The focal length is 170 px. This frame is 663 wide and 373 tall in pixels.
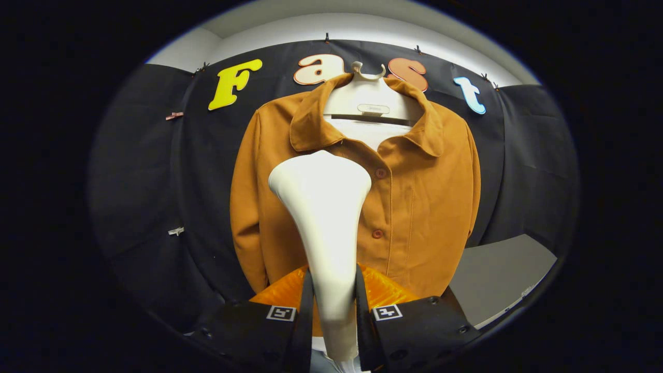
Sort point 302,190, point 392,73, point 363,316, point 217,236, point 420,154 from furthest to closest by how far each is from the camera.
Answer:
point 217,236 → point 392,73 → point 420,154 → point 302,190 → point 363,316

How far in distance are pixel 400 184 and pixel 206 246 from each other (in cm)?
100.7

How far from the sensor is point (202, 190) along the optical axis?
0.644 meters

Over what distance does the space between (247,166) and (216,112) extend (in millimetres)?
681

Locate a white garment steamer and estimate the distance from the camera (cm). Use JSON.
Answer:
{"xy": [323, 207], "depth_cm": 11.8}

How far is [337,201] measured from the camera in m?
0.121

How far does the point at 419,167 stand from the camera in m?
0.219

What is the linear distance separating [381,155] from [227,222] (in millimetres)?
764

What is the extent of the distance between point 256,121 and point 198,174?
67.2 centimetres

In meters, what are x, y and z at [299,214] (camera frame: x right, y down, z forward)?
(-0.026, 0.017, 0.121)

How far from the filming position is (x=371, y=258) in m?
0.241

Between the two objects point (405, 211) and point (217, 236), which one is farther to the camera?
point (217, 236)

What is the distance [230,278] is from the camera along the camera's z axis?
0.739 meters

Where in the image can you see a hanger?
(370, 101)

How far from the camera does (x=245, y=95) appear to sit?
1.859 feet

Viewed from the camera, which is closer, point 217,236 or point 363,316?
point 363,316

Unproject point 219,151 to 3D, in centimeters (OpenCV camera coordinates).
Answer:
(-52.2, -22.2, 61.1)

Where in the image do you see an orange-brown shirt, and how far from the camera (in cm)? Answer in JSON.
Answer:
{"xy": [424, 207], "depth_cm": 22.5}

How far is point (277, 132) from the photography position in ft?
0.747

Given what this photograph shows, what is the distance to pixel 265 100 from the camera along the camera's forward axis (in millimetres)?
578
